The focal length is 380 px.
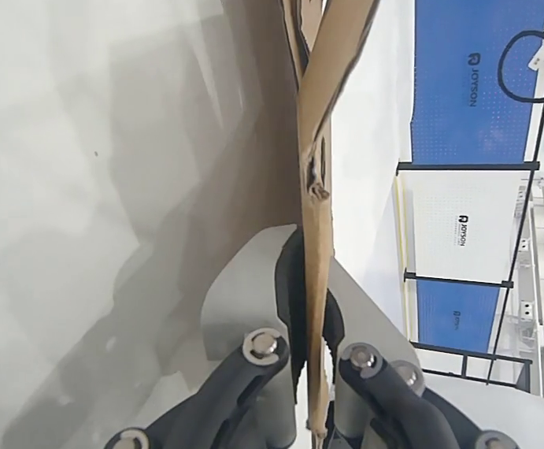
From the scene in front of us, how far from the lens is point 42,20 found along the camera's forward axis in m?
0.079

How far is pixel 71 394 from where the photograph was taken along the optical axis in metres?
0.087

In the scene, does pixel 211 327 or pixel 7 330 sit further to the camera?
pixel 211 327

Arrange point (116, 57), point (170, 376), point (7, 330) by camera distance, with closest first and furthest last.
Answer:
point (7, 330)
point (116, 57)
point (170, 376)

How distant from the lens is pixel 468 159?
305.1cm

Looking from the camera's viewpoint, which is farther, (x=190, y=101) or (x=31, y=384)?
(x=190, y=101)

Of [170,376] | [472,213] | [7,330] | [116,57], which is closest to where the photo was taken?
[7,330]

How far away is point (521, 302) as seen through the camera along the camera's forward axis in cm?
450.7

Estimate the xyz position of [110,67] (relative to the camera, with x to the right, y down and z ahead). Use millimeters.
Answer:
(-37, -36, 94)

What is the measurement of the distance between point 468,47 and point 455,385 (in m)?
2.806

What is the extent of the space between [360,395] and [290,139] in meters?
0.135

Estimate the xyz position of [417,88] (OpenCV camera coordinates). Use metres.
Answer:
(1.119, -1.048, 2.884)

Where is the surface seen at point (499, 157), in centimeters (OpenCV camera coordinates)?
(184.0, -55.1, 291.3)

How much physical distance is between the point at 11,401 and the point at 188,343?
5.6 centimetres

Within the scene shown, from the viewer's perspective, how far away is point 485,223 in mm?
3284

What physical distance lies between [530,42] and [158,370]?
3.070 m

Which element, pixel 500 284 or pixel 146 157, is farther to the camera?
pixel 500 284

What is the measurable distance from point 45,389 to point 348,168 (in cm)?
25.0

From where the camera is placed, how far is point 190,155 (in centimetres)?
12.2

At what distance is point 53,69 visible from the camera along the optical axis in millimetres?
82

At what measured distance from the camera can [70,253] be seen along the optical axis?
8.6cm

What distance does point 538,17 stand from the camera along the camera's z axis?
89.25 inches
